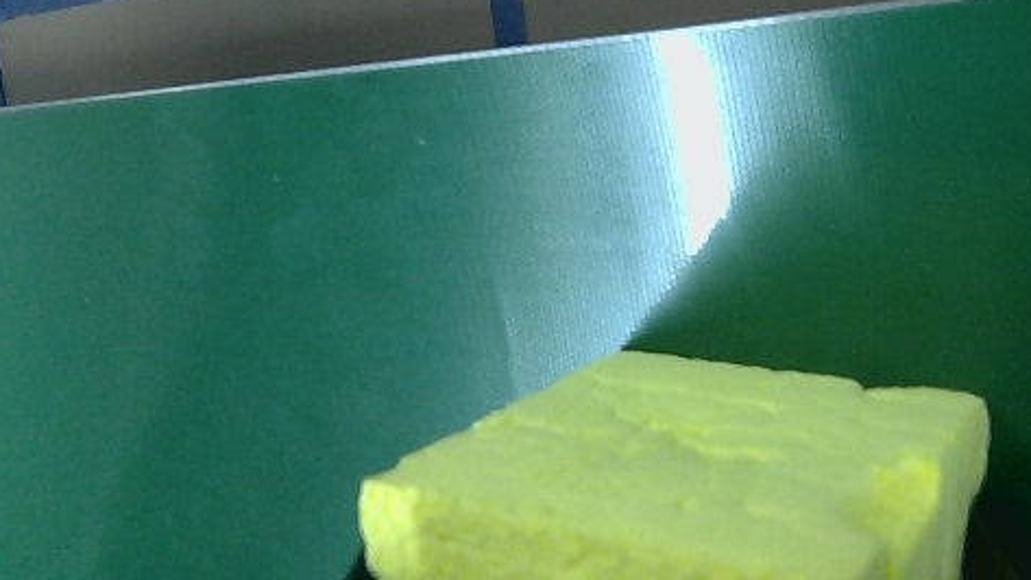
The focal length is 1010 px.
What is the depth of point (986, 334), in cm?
13.4
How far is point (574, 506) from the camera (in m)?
0.106
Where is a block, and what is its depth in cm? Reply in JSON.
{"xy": [683, 548], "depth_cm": 9.7}
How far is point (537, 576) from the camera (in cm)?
10.5
